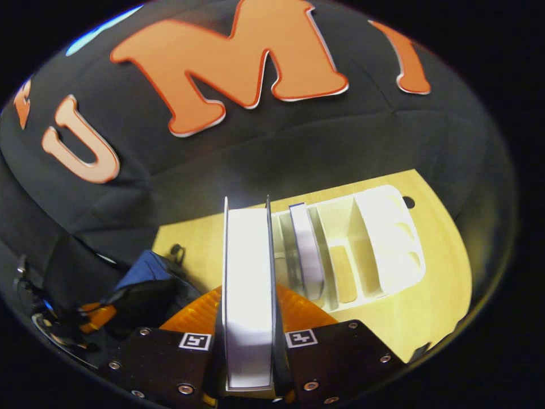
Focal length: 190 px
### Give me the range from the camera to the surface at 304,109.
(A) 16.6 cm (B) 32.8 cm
B

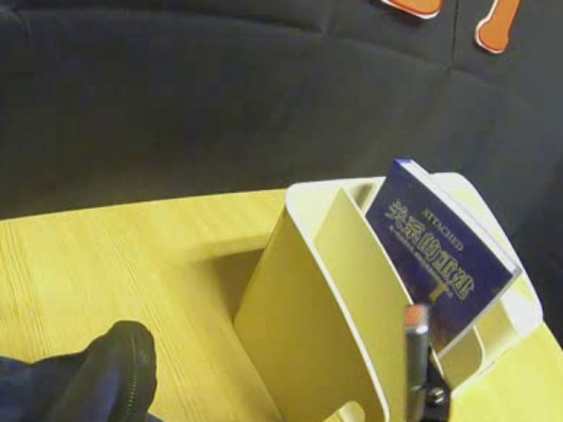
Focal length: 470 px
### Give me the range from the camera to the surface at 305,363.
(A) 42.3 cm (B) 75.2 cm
A

